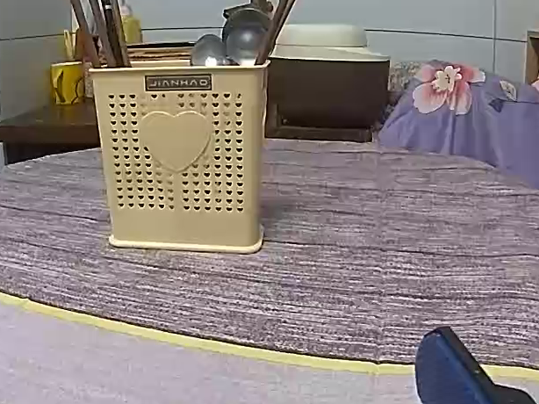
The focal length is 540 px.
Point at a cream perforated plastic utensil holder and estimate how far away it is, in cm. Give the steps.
Location: (180, 133)
Opposite edges: (179, 66), (179, 248)
Apparent span = 248 - 66 = 182 px
Physical span ≈ 15.4 cm
Distance from the camera = focal length · physical span / apparent span = 540 · 15.4 / 182 = 45.7 cm
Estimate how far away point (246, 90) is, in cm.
40.9
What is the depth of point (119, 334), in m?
0.34
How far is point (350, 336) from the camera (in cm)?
32.0
